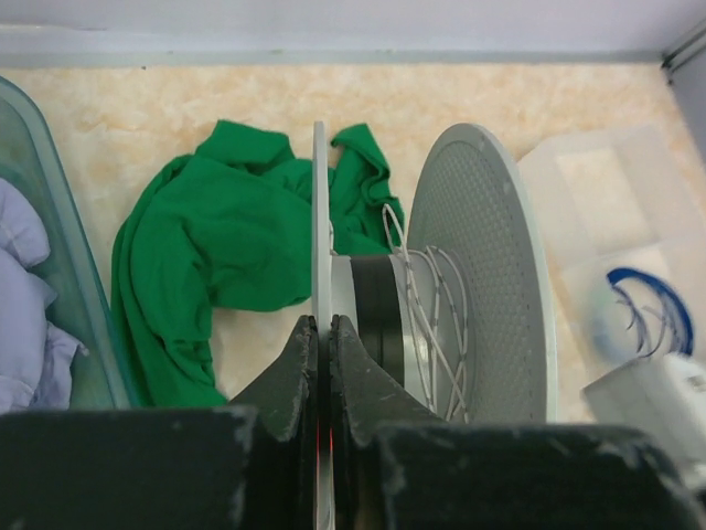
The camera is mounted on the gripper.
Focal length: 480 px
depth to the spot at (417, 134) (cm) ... 55.6
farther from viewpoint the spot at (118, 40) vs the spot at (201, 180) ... spot at (118, 40)
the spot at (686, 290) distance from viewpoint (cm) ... 60.3
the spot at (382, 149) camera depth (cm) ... 53.5
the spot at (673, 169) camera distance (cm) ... 60.0
